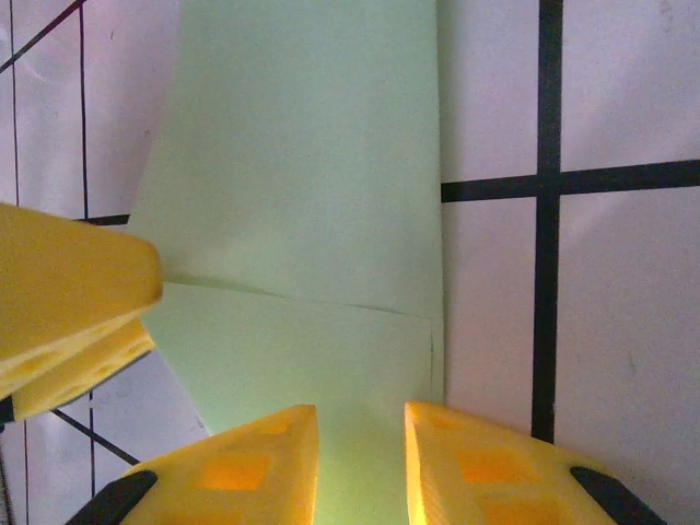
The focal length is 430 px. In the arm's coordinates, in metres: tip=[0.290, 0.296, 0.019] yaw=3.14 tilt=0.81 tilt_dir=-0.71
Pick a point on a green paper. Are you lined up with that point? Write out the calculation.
Green paper: pixel (252, 356)
Spot straight below the gripper: (381, 416)
Gap right in the picture ≈ -0.039 m
Gap up in the picture ≈ 0.011 m
Picture right, in the arm's axes = (cos(yaw), sin(yaw)) = (cos(3.14), sin(3.14)) = (-1.000, 0.002)
Picture up, in the arm's axes = (-sin(yaw), cos(yaw)) = (-0.002, -1.000)
Move = gap right * picture right + gap up * picture up = -0.039 * (-1.000, 0.002) + 0.011 * (-0.002, -1.000) = (0.039, -0.011) m
Goal = tip + move = (0.290, 0.296) + (0.039, -0.011) = (0.329, 0.285) m
Distance to move = sqrt(0.039^2 + (-0.011)^2) = 0.041 m
Lined up (within 0.02 m)? 0.041 >= 0.02, so no
